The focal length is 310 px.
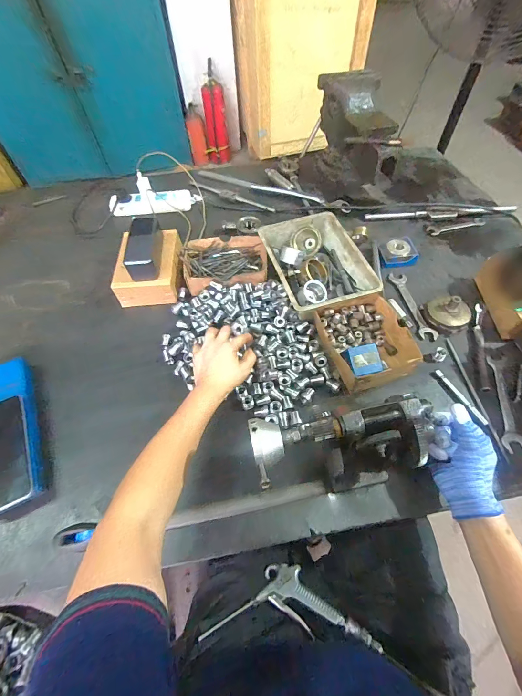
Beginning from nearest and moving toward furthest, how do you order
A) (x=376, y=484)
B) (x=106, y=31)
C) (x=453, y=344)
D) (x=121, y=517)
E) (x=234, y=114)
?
(x=121, y=517) < (x=376, y=484) < (x=453, y=344) < (x=106, y=31) < (x=234, y=114)

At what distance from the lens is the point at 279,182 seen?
86.9cm

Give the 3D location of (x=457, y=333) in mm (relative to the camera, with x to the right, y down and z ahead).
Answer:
(365, -28, 584)

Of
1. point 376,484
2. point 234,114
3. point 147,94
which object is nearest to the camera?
point 376,484

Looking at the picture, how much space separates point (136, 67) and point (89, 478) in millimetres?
2216

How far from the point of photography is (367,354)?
53.4cm

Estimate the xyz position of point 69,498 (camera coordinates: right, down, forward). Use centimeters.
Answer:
(-28.0, 22.0, 46.3)

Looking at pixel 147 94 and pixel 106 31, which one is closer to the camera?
pixel 106 31

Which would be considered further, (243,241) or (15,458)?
(243,241)

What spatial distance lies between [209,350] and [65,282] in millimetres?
435

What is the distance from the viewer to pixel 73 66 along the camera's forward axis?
1614 mm

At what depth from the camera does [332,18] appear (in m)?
1.54

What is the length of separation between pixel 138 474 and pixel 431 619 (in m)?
0.44

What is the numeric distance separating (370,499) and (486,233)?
697 mm

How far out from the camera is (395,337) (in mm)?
567

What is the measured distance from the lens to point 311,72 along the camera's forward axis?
170.0cm

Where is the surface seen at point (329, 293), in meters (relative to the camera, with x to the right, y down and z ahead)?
(0.142, -0.113, 0.645)

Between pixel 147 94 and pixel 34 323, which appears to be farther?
pixel 147 94

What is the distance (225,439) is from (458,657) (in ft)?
1.43

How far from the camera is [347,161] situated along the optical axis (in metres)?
0.87

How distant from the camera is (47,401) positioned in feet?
1.74

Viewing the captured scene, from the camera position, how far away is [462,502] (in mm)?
385

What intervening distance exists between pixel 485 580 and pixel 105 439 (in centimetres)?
54.7
